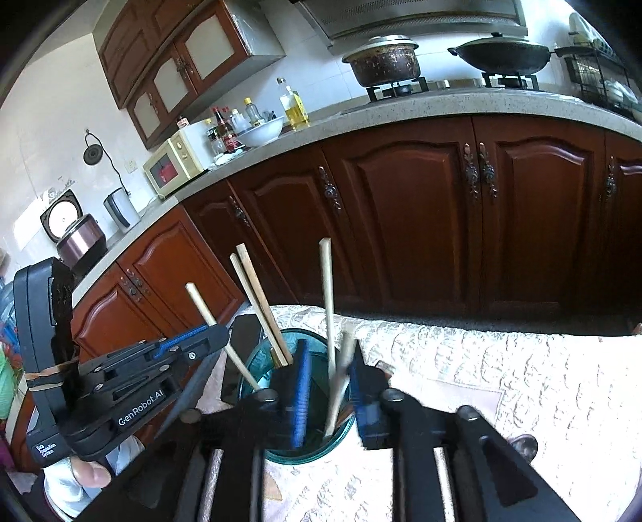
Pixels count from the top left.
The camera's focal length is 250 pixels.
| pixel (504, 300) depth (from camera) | 0.69 meters |
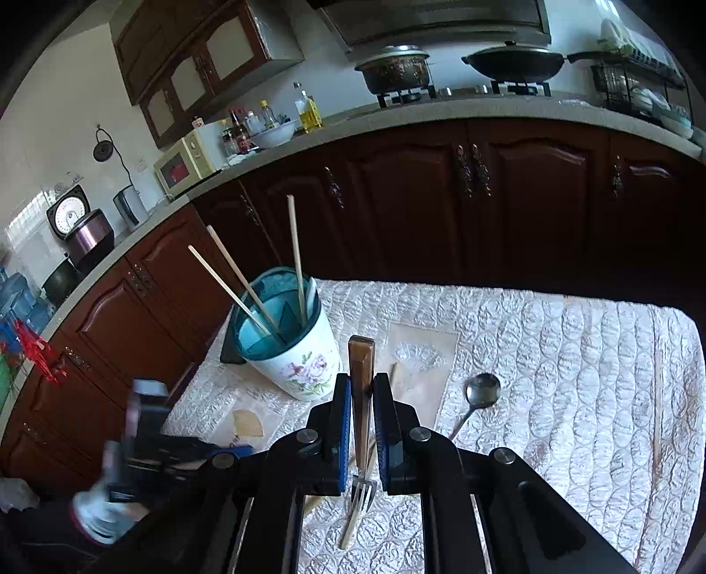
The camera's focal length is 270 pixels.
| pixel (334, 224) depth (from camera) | 0.89 meters |
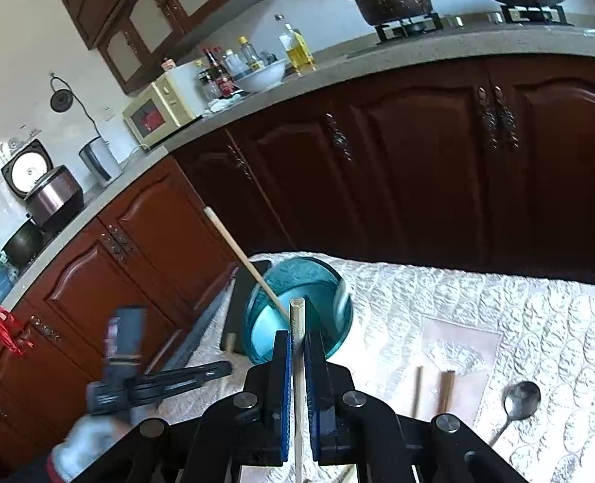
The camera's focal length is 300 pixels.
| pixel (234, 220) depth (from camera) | 1.31 meters |
